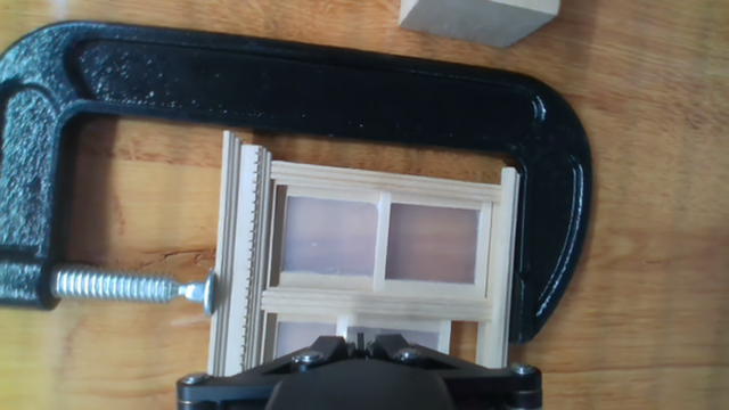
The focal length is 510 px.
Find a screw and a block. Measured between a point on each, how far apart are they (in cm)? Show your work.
Screw: at (80, 283), depth ≈ 23.2 cm
Block: at (486, 22), depth ≈ 24.4 cm
Offset in the image plane ≈ 22.1 cm
Depth offset = 24.4 − 23.2 = 1.2 cm
Total distance = √(offset in the image plane² + depth offset²) = √(22.1² + 1.2²) = 22.1 cm
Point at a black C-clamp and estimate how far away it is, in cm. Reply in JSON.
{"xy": [82, 67], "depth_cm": 23.8}
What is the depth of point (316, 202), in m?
0.264
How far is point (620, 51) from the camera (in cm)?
28.9
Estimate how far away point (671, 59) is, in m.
0.295
